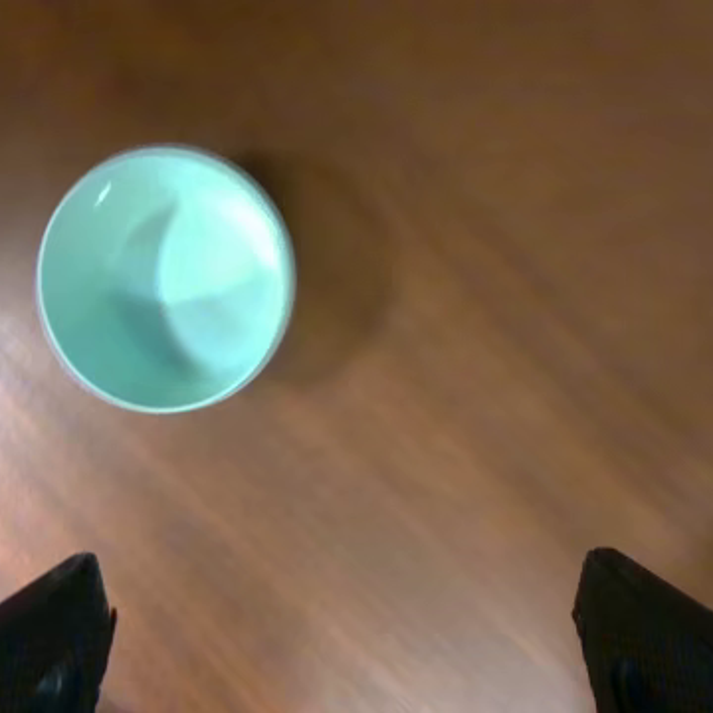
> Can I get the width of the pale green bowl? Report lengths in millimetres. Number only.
123
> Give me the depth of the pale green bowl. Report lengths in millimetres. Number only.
339
